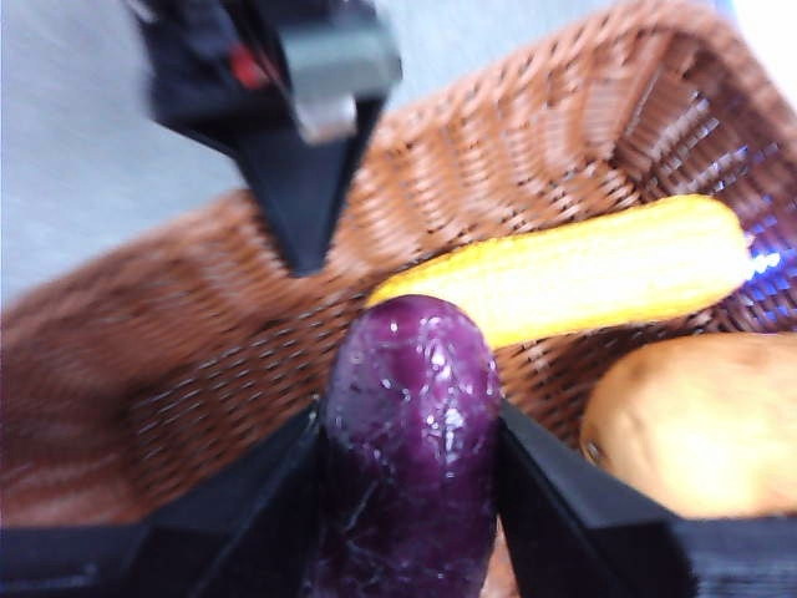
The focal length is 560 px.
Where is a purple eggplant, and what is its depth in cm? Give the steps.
Position in the image: (411, 405)
Edge pixels: (322, 442), (493, 458)
Size in pixels = √((493 − 322)² + (458 − 442)²) = 172 px
True size ≈ 3.2 cm
Depth = focal length × true size / size in pixels = 560 × 3.2 / 172 = 10.4 cm
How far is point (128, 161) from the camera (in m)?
0.332
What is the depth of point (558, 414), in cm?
24.5
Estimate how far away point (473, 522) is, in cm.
10.1
